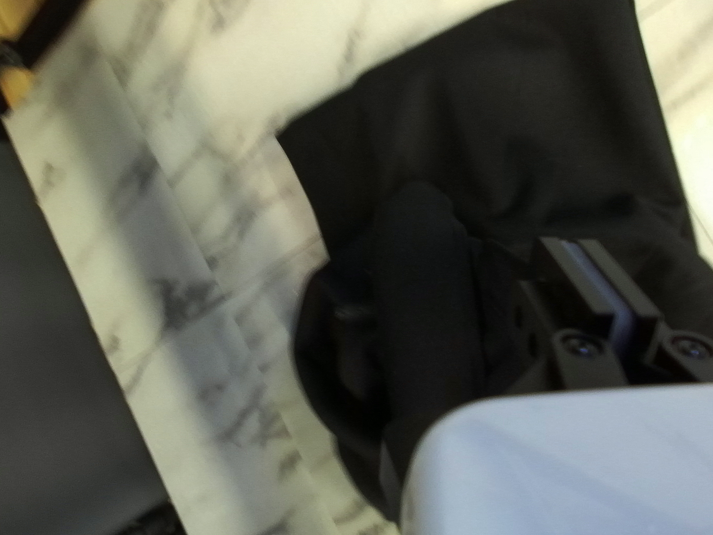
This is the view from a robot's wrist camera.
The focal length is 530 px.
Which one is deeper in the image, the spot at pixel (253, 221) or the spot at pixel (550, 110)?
the spot at pixel (253, 221)

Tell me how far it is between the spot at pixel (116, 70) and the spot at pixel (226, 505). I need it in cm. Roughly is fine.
38 centimeters

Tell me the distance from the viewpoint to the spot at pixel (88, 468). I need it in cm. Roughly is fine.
45 centimeters

